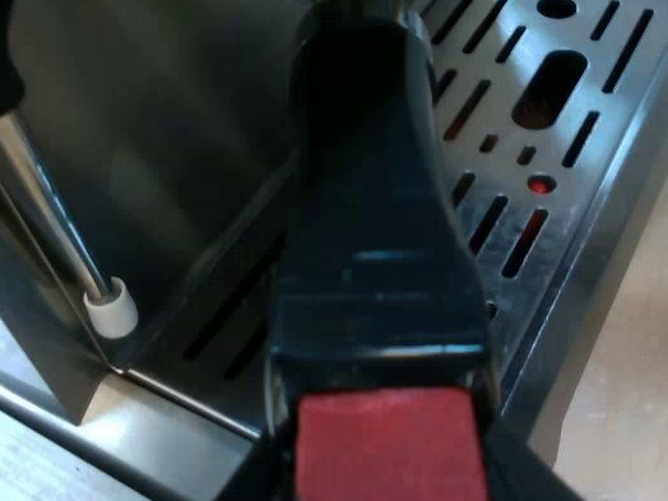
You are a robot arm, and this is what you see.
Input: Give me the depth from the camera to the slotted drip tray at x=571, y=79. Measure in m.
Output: Roughly 0.346 meters.
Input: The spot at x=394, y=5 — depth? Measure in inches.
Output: Roughly 5.1 inches.
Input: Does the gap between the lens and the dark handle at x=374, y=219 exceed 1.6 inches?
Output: Yes.
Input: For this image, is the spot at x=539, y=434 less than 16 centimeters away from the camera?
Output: No.
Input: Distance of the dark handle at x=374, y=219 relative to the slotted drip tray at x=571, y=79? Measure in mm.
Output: Roughly 279 millimeters.
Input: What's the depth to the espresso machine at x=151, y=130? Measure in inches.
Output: Roughly 8.9 inches.
